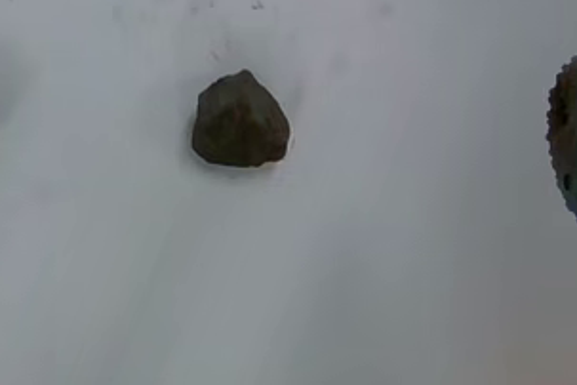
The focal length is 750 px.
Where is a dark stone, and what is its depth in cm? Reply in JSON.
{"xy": [240, 130], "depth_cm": 19.3}
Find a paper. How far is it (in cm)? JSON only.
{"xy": [113, 336], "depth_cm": 20.8}
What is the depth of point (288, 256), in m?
0.214
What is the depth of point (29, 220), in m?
0.203
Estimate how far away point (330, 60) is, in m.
0.213
